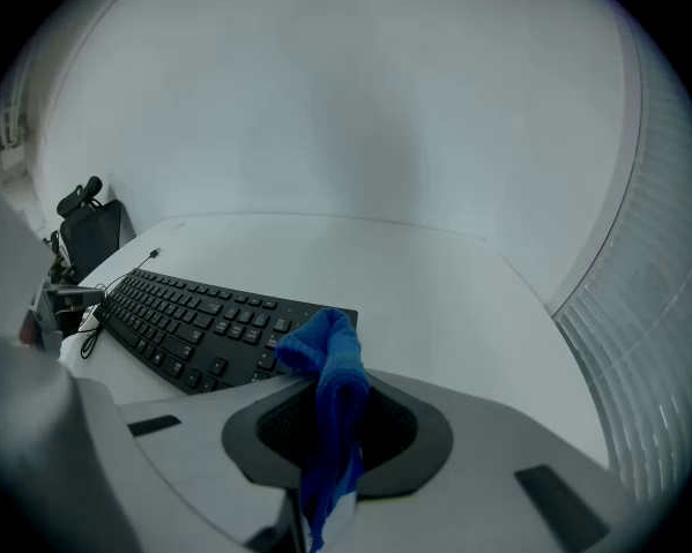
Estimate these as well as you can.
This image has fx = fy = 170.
Prompt: Distance from the surface at <272, 427> to the surface at <400, 223>? Give it in cm.
Response: Measured in 3D, the distance from the surface at <400, 223> to the surface at <272, 427> is 48.2 centimeters.

Prompt: how far away is the surface at <339, 141> from the camera in this shot
Give it in cm.
Response: The surface at <339, 141> has a depth from the camera of 35.3 centimeters.

Prompt: In three-dimensional space, how far apart are the surface at <238, 289> and the surface at <296, 129>? Give it in cm.
Response: The vector from the surface at <238, 289> to the surface at <296, 129> has a length of 39.2 centimeters.

